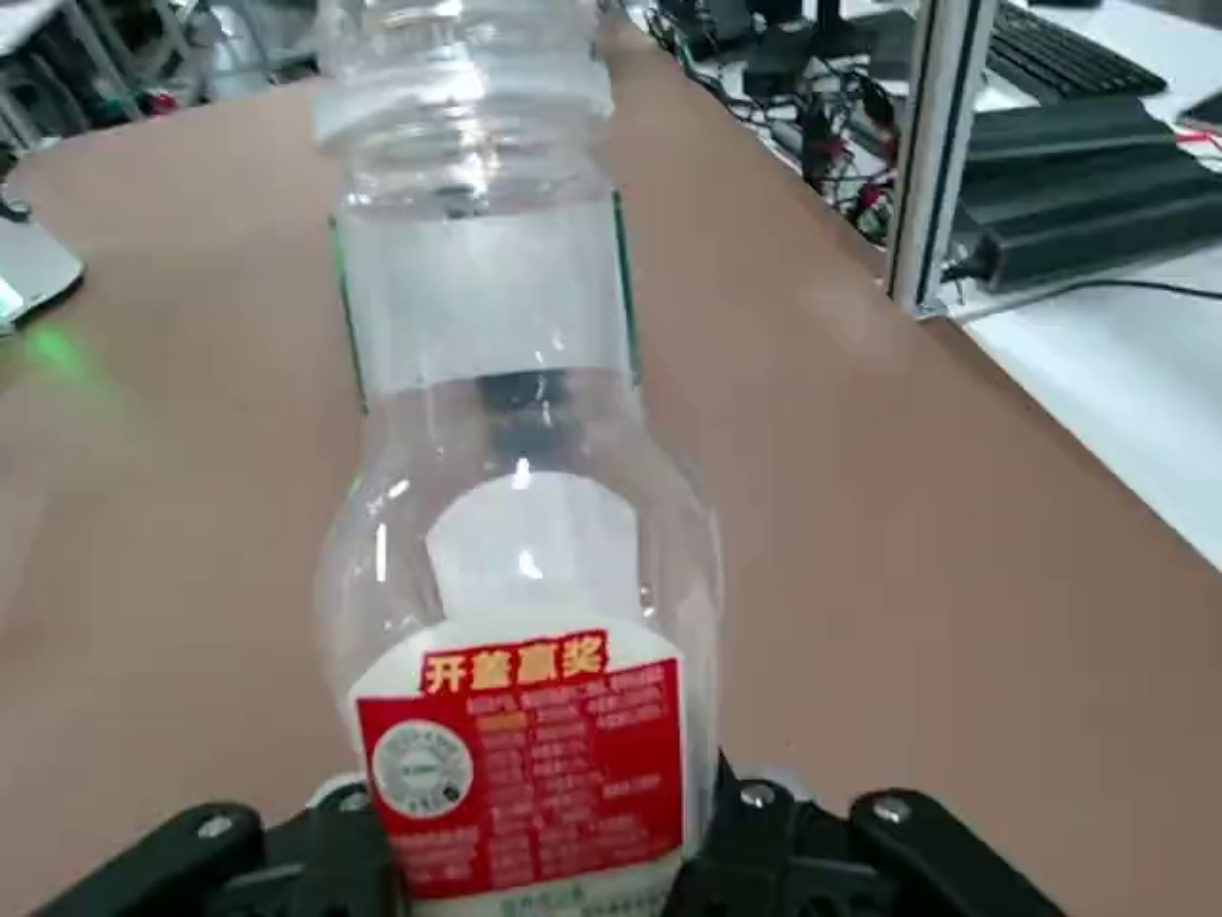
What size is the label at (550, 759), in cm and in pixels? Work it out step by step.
Actual span ≈ 3.7 cm
Edges: (374, 785), (680, 741)
Span in pixels = √((680 - 374)² + (785 - 741)²) = 309 px
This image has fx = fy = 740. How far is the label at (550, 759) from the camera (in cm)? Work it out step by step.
Distance from the camera = focal length · actual span / span in pixels = 740 · 3.7 / 309 = 8.9 cm
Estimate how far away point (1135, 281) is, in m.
0.699
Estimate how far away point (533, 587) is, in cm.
9.4
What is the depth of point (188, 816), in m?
0.103
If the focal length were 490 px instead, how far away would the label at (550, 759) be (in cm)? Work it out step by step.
Distance from the camera = focal length · actual span / span in pixels = 490 · 3.7 / 309 = 5.9 cm
